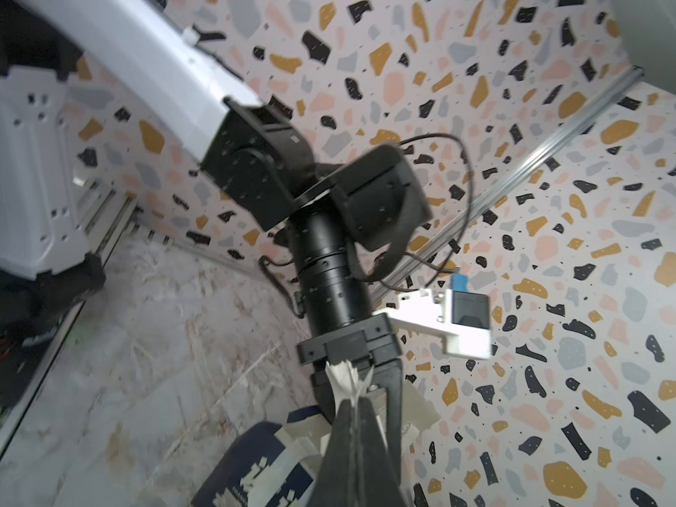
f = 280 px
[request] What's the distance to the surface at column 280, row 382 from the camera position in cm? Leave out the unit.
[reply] 62.5
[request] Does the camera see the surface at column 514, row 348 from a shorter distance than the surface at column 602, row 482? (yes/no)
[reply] No
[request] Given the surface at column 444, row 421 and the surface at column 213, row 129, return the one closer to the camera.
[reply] surface at column 213, row 129
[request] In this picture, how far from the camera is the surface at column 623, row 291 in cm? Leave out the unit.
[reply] 52.8
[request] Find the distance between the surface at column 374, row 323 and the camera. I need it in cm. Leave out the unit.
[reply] 19.5
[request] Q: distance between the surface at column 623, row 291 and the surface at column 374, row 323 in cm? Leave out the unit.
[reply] 63.7
